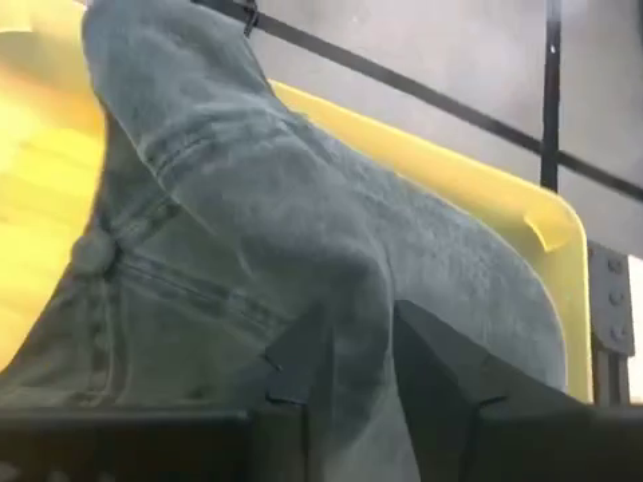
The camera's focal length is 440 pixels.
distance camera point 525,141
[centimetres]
159.4 centimetres
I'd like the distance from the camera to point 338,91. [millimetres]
1422 millimetres
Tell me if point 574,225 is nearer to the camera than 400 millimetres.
yes
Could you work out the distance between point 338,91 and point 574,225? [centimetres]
131.6 centimetres
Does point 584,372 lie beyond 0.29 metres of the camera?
no
